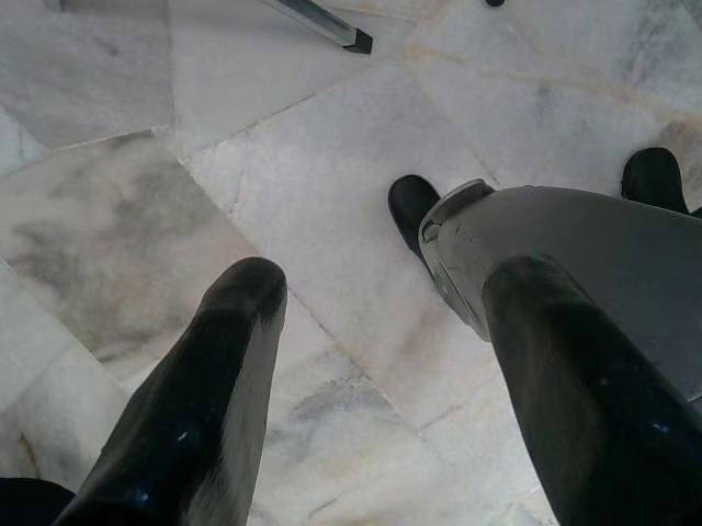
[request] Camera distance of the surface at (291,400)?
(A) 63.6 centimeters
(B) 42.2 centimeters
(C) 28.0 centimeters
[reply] (A) 63.6 centimeters
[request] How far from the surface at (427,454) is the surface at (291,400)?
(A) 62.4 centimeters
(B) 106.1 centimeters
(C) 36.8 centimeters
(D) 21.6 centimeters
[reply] (D) 21.6 centimeters
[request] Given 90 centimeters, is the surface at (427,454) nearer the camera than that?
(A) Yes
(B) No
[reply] (A) Yes
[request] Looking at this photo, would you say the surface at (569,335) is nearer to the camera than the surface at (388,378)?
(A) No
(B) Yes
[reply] (B) Yes
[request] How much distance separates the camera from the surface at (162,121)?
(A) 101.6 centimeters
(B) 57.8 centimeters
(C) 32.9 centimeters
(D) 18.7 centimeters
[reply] (B) 57.8 centimeters
